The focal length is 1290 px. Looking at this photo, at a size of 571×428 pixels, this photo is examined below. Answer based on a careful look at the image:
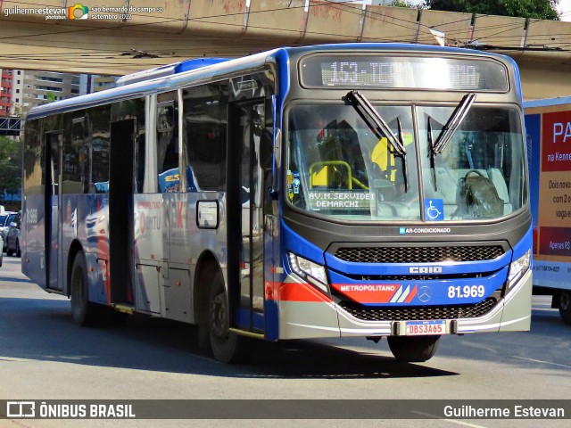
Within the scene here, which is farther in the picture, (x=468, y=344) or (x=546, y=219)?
(x=546, y=219)

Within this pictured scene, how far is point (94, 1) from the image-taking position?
3612 cm

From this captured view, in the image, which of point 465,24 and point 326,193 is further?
point 465,24

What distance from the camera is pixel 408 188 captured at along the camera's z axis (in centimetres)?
1152

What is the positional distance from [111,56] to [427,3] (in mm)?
42878

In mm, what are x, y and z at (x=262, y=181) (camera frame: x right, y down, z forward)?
(-207, -296, 11781)

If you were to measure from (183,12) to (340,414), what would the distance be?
2901cm

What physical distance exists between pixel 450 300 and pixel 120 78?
7064 mm

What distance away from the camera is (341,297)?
11.3 meters

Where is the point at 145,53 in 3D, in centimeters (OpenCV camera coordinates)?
(-384, -441, 3562)

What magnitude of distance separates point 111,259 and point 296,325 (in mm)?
5337

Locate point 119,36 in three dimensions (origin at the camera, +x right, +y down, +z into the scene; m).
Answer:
(-4.84, -5.20, 37.84)

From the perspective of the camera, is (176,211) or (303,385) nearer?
(303,385)

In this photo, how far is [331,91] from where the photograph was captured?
11.5m

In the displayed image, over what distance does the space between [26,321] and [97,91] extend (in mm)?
3366

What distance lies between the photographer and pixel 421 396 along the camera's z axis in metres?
10.6

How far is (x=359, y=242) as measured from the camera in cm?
1130

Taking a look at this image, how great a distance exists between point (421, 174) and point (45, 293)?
1440cm

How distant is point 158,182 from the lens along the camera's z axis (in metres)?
14.6

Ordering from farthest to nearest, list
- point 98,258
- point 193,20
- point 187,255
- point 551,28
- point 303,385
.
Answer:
point 551,28, point 193,20, point 98,258, point 187,255, point 303,385

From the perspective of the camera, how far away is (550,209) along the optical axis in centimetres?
1867

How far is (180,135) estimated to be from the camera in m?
13.8

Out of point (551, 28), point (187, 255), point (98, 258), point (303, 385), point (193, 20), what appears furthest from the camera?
point (551, 28)
